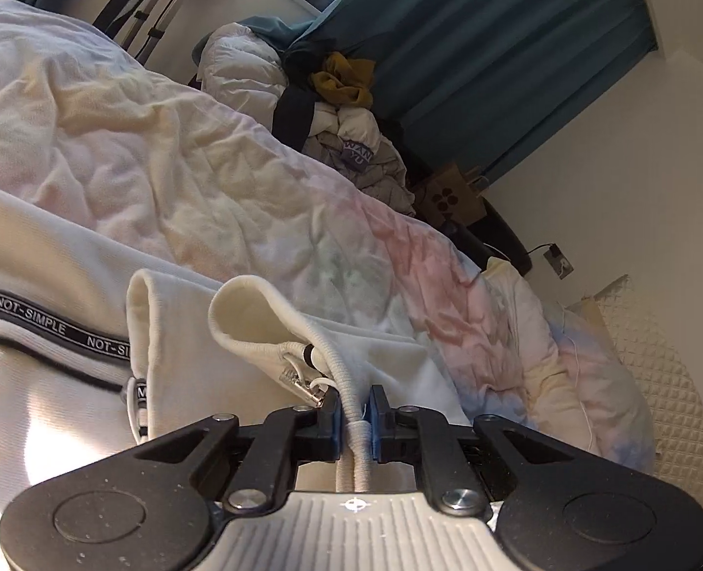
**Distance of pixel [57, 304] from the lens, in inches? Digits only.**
5.5

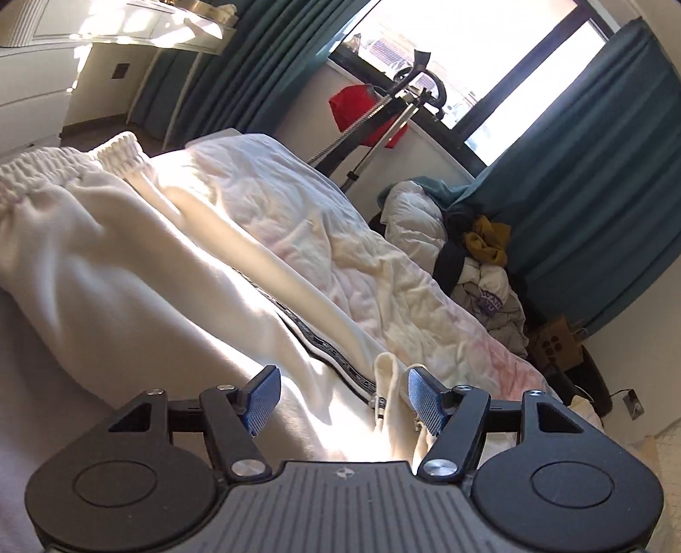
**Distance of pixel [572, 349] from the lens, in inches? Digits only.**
58.1

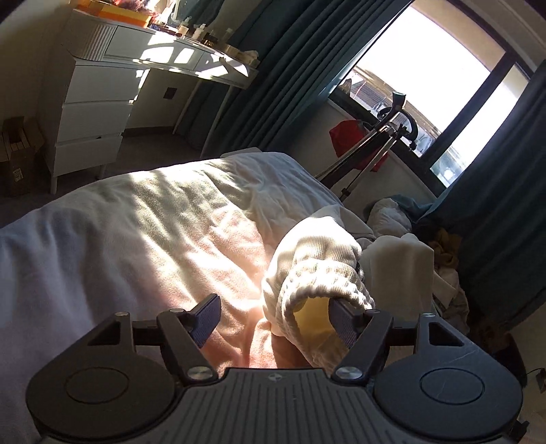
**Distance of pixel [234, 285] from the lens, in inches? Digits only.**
11.1

